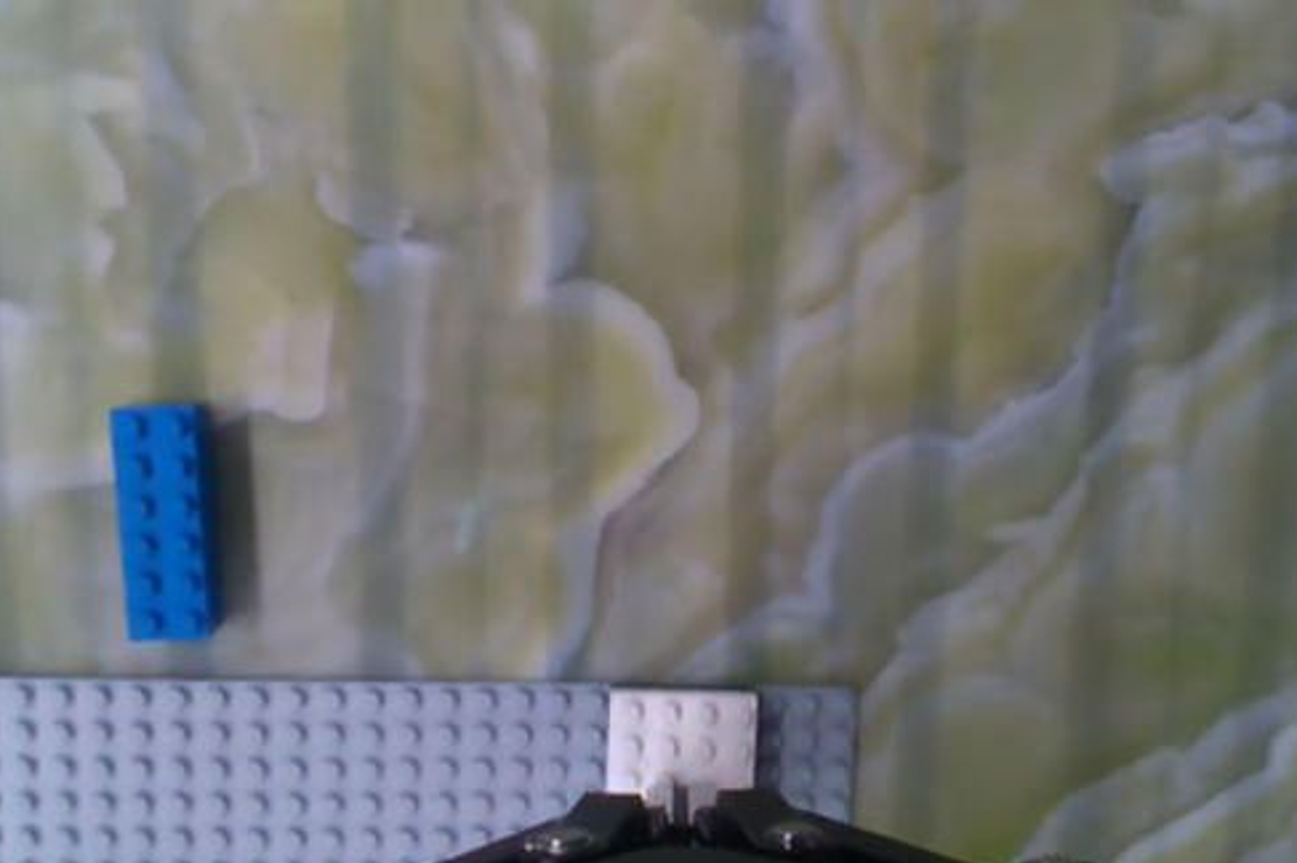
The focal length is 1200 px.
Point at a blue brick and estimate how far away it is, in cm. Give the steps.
Pixel: (166, 464)
Edges: (159, 406), (175, 637)
Apparent span = √((175 − 159)² + (637 − 406)²) = 232 px
Physical span ≈ 4.7 cm
Distance from the camera = focal length × physical span / apparent span = 1200 × 4.7 / 232 = 24.3 cm
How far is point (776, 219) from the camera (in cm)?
25.4
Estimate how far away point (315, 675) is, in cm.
25.9
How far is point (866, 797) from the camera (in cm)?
27.6
